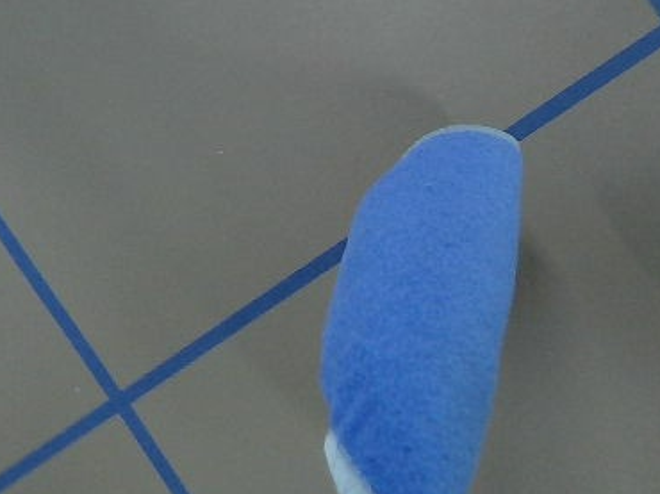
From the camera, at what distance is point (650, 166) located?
443 millimetres

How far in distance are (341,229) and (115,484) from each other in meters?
0.222

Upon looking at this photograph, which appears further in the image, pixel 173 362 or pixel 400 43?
pixel 173 362

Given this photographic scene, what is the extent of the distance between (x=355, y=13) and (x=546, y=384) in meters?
0.235

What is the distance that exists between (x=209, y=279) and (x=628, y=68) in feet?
0.871

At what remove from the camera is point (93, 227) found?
0.509m

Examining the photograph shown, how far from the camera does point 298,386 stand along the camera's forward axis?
1.631 feet

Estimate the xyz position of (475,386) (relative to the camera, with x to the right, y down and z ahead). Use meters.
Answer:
(0.044, 0.042, 0.254)

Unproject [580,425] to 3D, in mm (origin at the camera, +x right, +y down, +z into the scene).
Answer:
(140, 99, 469)

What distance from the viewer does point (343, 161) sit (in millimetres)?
475

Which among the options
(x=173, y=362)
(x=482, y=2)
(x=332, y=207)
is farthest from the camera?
(x=173, y=362)

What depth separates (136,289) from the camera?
51.0 cm

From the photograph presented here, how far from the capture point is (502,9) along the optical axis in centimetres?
44.7

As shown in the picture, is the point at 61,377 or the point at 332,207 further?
the point at 61,377

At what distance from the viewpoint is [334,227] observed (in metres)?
0.480

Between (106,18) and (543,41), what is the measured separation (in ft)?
0.840

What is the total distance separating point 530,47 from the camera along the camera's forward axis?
447 mm

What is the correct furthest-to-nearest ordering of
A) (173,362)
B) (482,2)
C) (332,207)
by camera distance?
(173,362), (332,207), (482,2)

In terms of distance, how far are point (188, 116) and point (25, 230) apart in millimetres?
131

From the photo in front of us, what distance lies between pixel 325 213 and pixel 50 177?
0.578ft

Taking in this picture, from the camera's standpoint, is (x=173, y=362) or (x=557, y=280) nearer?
(x=557, y=280)

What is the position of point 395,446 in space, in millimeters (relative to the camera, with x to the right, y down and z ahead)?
(17, 52, 218)

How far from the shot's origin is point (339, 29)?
0.465 meters
